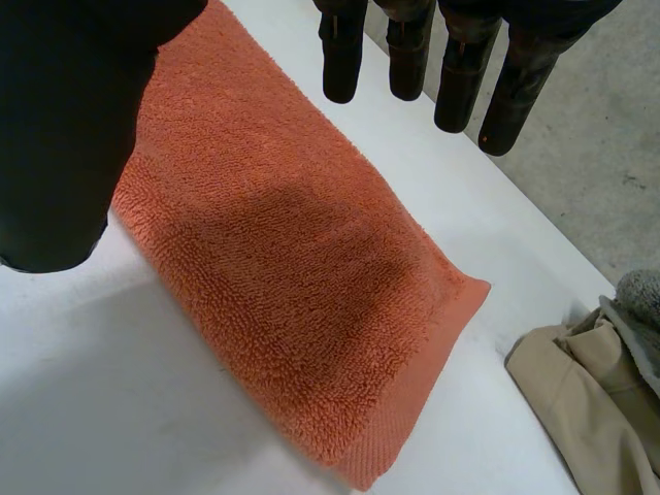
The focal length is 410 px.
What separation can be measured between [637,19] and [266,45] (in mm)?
447

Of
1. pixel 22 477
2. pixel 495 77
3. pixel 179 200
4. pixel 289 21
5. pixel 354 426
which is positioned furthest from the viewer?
pixel 495 77

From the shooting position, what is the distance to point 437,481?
0.596ft

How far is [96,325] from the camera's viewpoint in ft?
0.462

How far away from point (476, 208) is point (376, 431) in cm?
31.8

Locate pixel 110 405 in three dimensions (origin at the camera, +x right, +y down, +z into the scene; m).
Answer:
(-0.069, 0.052, 0.128)

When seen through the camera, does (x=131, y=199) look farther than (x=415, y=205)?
No

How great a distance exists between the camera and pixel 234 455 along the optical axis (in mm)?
140

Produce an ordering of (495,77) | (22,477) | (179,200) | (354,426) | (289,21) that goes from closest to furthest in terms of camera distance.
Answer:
(22,477) → (354,426) → (179,200) → (289,21) → (495,77)

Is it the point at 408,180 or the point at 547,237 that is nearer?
the point at 408,180

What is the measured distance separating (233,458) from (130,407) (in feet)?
0.127

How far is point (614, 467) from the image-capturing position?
22.3cm

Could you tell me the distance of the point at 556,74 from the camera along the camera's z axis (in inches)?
21.19

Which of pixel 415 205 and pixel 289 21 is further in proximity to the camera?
pixel 289 21

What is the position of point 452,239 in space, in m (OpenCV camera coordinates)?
(0.106, -0.004, 0.343)

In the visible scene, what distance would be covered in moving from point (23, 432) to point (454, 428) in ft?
0.599

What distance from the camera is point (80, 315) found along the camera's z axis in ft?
0.460

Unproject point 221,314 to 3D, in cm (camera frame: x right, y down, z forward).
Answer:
(-4.3, 2.8, 16.5)

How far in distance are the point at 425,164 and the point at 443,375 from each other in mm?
253

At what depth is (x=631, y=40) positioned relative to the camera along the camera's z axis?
48.8 centimetres

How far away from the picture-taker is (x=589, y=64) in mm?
516

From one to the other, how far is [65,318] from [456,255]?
0.274 m

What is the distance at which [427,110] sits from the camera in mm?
575
